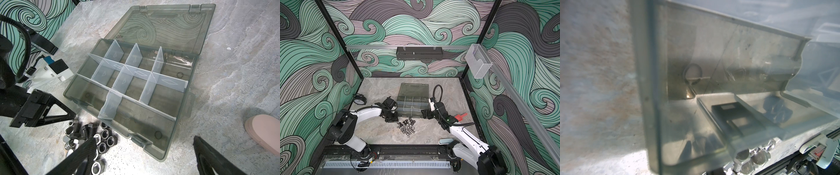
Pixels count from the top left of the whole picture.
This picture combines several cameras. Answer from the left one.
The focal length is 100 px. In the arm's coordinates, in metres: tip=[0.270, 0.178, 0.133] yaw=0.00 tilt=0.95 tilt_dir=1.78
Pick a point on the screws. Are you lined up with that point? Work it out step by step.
Screws: at (91, 130)
Spot straight below the gripper: (159, 139)
Error right in the picture ~ -0.166 m
Error up in the picture ~ 0.020 m
Picture right, in the arm's axes = (cos(yaw), sin(yaw)) = (cos(0.00), sin(0.00)) = (1.000, 0.000)
Picture up, in the arm's axes = (-sin(yaw), cos(yaw)) = (0.000, 1.000)
Move = error right * picture right + error up * picture up = -0.166 * (1.000, 0.000) + 0.020 * (0.000, 1.000) = (-0.166, 0.020) m
New position = tip + move = (0.270, 0.178) + (-0.166, 0.020) = (0.104, 0.198) m
Length of the move = sqrt((-0.166)**2 + 0.020**2) = 0.167 m
Lined up (within 0.02 m)? 0.167 >= 0.02, so no
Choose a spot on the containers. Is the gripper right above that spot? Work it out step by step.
Containers: at (128, 81)
Spot straight below the gripper: (159, 139)
Error right in the picture ~ -0.071 m
Error up in the picture ~ 0.131 m
Picture right, in the arm's axes = (cos(yaw), sin(yaw)) = (cos(0.00), sin(0.00)) = (1.000, 0.000)
Picture up, in the arm's axes = (-sin(yaw), cos(yaw)) = (0.000, 1.000)
Move = error right * picture right + error up * picture up = -0.071 * (1.000, 0.000) + 0.131 * (0.000, 1.000) = (-0.071, 0.131) m
New position = tip + move = (0.270, 0.178) + (-0.071, 0.131) = (0.199, 0.309) m
Length of the move = sqrt((-0.071)**2 + 0.131**2) = 0.149 m
Lined up (within 0.02 m)? 0.149 >= 0.02, so no
